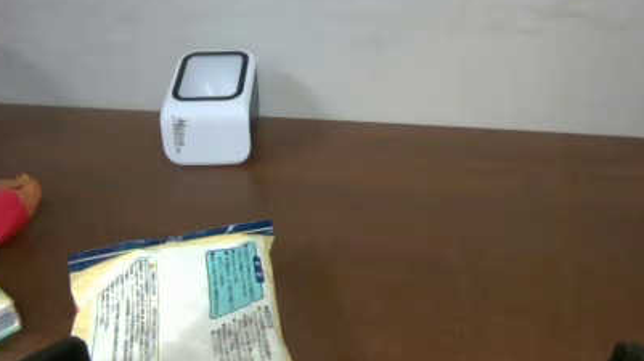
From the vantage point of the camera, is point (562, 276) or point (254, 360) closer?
point (254, 360)

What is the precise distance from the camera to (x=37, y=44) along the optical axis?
27.02 inches

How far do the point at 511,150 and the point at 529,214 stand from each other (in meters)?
0.130

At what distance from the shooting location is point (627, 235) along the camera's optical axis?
413 mm

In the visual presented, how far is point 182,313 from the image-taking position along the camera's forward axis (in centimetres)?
30.9

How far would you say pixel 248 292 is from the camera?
314mm

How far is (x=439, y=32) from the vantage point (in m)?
0.566

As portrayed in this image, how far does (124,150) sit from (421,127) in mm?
342

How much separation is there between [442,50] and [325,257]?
29.6cm

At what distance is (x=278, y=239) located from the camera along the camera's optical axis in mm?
429

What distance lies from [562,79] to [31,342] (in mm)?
546

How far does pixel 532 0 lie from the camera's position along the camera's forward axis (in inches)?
20.81

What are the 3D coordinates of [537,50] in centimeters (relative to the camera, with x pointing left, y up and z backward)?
(-23.3, 14.1, -55.1)

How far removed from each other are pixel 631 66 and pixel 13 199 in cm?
61.1

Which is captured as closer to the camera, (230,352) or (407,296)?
(230,352)

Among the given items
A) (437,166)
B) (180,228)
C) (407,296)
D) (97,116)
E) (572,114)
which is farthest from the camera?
(97,116)

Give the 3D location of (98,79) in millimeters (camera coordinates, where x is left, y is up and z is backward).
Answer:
(291, 132, -691)

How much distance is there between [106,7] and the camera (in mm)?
639

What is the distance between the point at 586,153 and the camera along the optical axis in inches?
21.33

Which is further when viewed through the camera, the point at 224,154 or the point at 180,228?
the point at 224,154

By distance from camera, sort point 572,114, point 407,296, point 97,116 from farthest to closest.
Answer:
point 97,116, point 572,114, point 407,296

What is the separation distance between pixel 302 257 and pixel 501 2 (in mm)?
345

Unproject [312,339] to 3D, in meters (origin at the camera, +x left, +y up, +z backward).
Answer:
(0.006, -0.101, -0.333)
